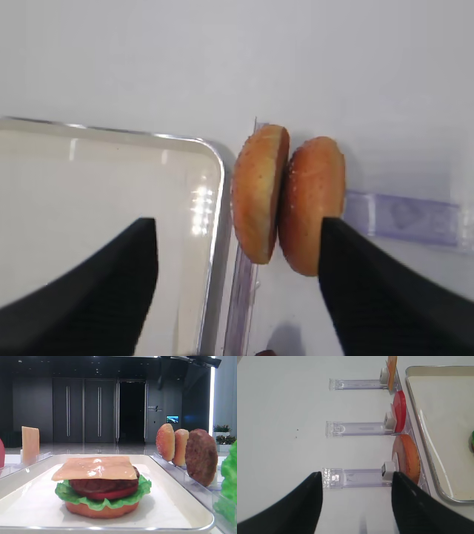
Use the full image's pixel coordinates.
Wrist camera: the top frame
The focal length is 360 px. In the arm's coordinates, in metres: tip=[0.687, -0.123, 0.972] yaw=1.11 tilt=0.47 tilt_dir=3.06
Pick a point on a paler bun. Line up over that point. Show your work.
Paler bun: at (259, 193)
Going straight down, the gripper lands at: (263, 220)
Error right in the image ≈ -0.002 m
Error up in the image ≈ 0.015 m
Image right, in the arm's axes = (cos(yaw), sin(yaw)) = (cos(1.11), sin(1.11)) = (0.445, 0.896)
Image up, in the arm's axes = (-sin(yaw), cos(yaw)) = (-0.896, 0.445)
Move = error right × image right + error up × image up = -0.002 × (0.445, 0.896) + 0.015 × (-0.896, 0.445) = (-0.014, 0.005) m
Target = tip + move = (0.687, -0.123) + (-0.014, 0.005) = (0.673, -0.118) m
Length of the move = √((-0.014)² + 0.005²) = 0.015 m
Lined up before moving (within 0.02 m)? 0.015 < 0.02, so yes
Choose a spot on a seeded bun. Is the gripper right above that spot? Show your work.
Seeded bun: at (312, 205)
Going straight down, the gripper lands at: (263, 220)
Error right in the image ≈ 0.027 m
Error up in the image ≈ 0.008 m
Image right, in the arm's axes = (cos(yaw), sin(yaw)) = (cos(1.11), sin(1.11)) = (0.445, 0.896)
Image up, in the arm's axes = (-sin(yaw), cos(yaw)) = (-0.896, 0.445)
Move = error right × image right + error up × image up = 0.027 × (0.445, 0.896) + 0.008 × (-0.896, 0.445) = (0.005, 0.028) m
Target = tip + move = (0.687, -0.123) + (0.005, 0.028) = (0.692, -0.095) m
Length of the move = √(0.005² + 0.028²) = 0.028 m
Lined up (within 0.02 m)? 0.028 ≥ 0.02, so no
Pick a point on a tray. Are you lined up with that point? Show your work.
Tray: at (211, 223)
Going straight down, the gripper lands at: (263, 220)
Error right in the image ≈ -0.056 m
Error up in the image ≈ -0.013 m
Image right, in the arm's axes = (cos(yaw), sin(yaw)) = (cos(1.11), sin(1.11)) = (0.445, 0.896)
Image up, in the arm's axes = (-sin(yaw), cos(yaw)) = (-0.896, 0.445)
Move = error right × image right + error up × image up = -0.056 × (0.445, 0.896) + (-0.013) × (-0.896, 0.445) = (-0.013, -0.056) m
Target = tip + move = (0.687, -0.123) + (-0.013, -0.056) = (0.674, -0.179) m
Length of the move = √((-0.013)² + (-0.056)²) = 0.057 m
Lined up (within 0.02 m)? 0.057 ≥ 0.02, so no
